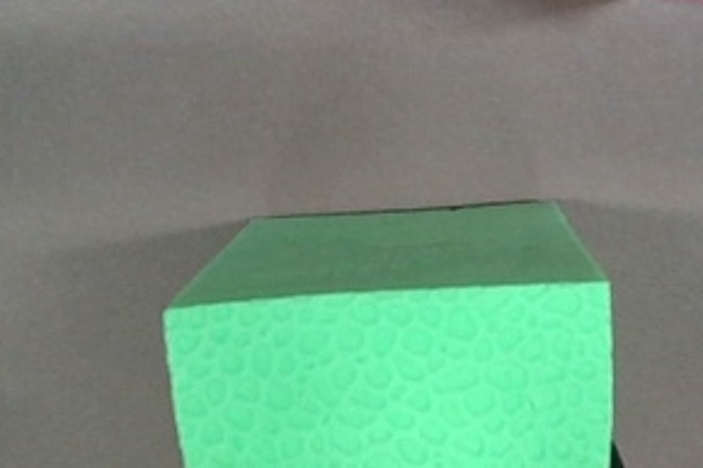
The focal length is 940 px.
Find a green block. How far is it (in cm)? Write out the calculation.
Location: (396, 357)
Endpoints: (169, 365), (610, 354)
Span in pixels = √((610 - 169)² + (365 - 354)²) = 441 px
True span ≈ 5.9 cm
Distance = focal length × true span / span in pixels = 940 × 5.9 / 441 = 12.6 cm
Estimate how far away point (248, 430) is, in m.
0.125
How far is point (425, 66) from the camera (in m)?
0.182
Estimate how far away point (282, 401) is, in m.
0.125
